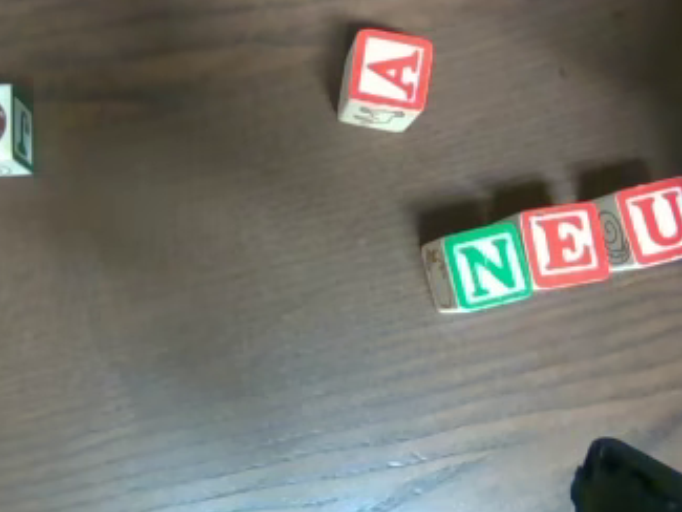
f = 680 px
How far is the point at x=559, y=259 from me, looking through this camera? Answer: I'd estimate 10.7 inches.
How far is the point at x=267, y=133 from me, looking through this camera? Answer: I'd estimate 11.3 inches.
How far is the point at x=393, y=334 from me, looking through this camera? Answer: I'd estimate 11.4 inches.
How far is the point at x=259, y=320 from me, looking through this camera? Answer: I'd estimate 11.0 inches.
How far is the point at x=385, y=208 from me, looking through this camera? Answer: I'd estimate 11.5 inches.
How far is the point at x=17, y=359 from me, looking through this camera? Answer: I'd estimate 10.3 inches.
